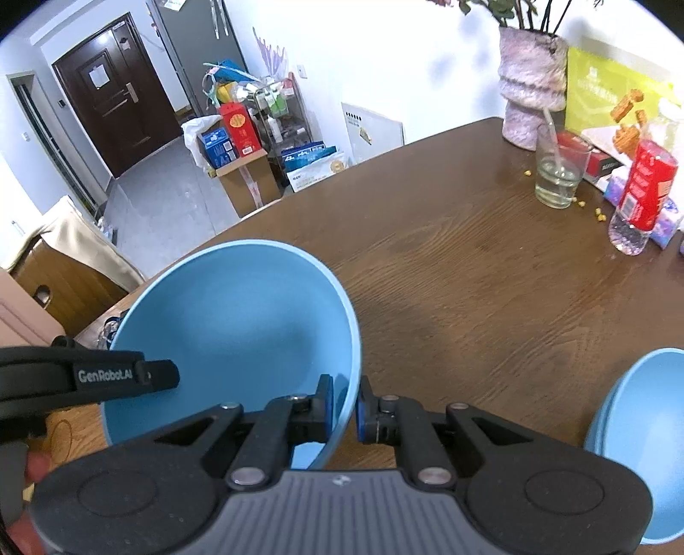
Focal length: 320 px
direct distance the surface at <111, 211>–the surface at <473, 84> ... 12 feet.
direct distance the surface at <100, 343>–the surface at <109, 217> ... 11 feet.
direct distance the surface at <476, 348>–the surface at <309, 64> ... 5 feet.
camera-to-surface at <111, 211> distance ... 9 feet.
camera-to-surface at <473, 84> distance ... 2 feet.
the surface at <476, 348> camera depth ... 1 foot.
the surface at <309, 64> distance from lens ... 4 feet.
